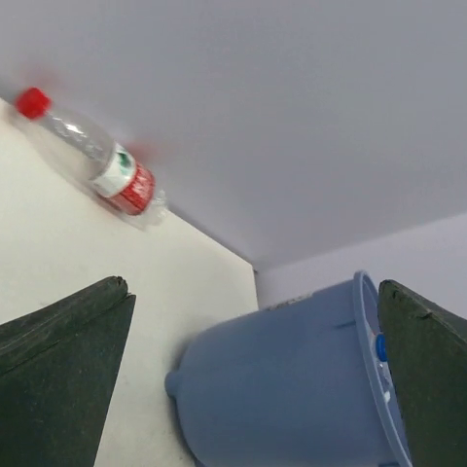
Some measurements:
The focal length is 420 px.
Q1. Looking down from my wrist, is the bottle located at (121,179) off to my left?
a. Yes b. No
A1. a. Yes

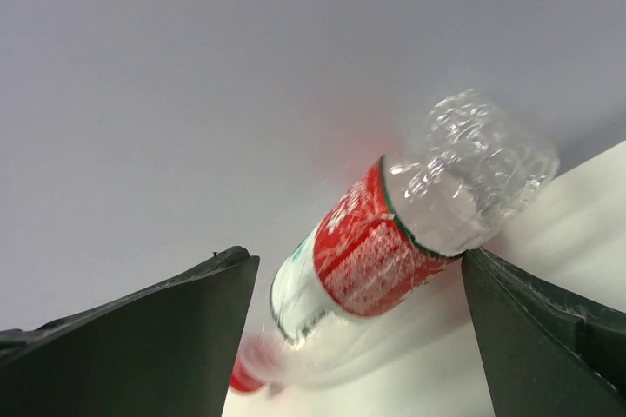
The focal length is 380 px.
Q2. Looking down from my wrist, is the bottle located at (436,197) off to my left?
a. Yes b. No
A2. b. No

